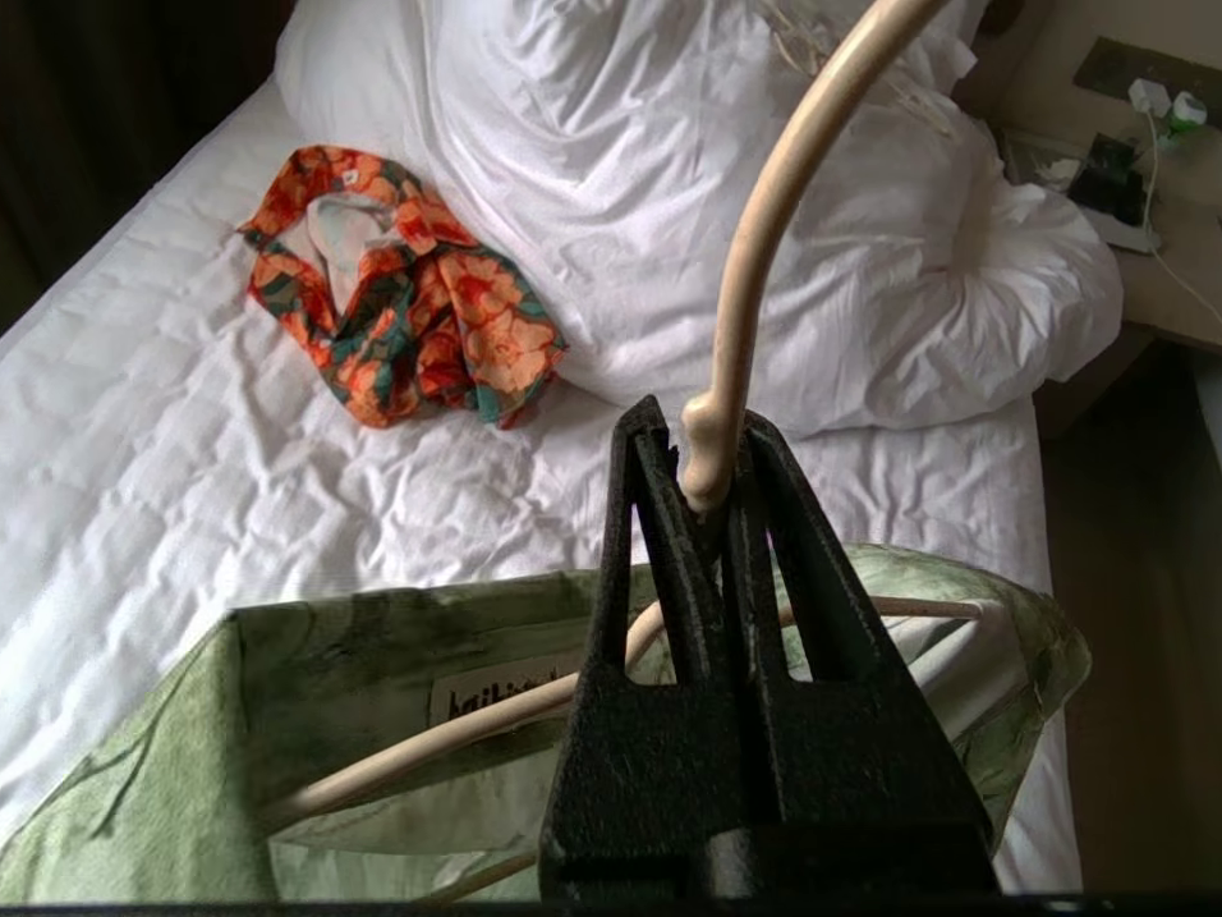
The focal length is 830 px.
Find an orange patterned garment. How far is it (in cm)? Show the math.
Pixel: (399, 290)
Opposite edges: (323, 381), (466, 227)
Size in the image = √((466 - 323)² + (381 - 227)²) = 210 px
Physical size ≈ 23.4 cm
Depth = focal length · physical size / size in the image = 830 · 23.4 / 210 = 92.5 cm
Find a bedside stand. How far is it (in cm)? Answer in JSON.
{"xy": [1172, 276], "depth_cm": 146.3}
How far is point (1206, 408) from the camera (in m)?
1.545
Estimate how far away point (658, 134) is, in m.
0.834
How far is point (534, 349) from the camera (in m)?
0.869
